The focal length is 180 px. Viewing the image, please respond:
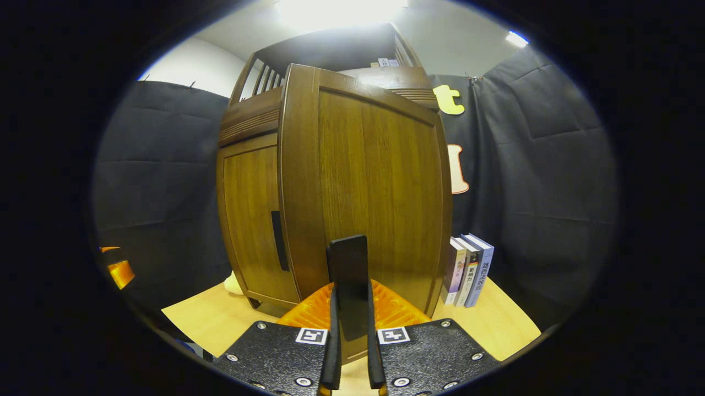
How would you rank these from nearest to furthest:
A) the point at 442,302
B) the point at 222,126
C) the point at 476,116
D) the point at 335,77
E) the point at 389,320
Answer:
the point at 389,320, the point at 335,77, the point at 222,126, the point at 442,302, the point at 476,116

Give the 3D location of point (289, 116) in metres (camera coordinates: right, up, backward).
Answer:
(-0.056, 0.085, -0.131)

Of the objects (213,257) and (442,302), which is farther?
(213,257)

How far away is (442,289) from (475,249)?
25.3cm

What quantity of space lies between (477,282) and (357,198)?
0.500 meters

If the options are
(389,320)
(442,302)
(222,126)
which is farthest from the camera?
(442,302)

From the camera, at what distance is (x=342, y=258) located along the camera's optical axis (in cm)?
14.2

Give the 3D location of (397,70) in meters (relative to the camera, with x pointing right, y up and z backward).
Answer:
(0.100, 0.338, -0.284)

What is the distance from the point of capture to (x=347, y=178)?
180 millimetres

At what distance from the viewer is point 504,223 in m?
0.609

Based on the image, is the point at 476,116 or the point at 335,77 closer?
the point at 335,77

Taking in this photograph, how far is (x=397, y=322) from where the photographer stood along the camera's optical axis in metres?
0.079

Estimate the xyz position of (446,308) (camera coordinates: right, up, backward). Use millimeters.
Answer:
(318, -411, -438)

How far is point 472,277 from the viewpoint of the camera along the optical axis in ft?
1.311

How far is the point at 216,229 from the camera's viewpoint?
94.3 cm

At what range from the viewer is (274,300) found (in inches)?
15.96

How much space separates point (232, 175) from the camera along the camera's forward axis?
0.370 m

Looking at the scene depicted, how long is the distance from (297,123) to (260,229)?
1.075ft

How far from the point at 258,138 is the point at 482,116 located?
1165mm

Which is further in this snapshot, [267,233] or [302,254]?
[267,233]

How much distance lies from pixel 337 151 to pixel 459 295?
1.963ft

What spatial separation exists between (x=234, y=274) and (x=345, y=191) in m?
0.518

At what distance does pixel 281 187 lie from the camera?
135 mm
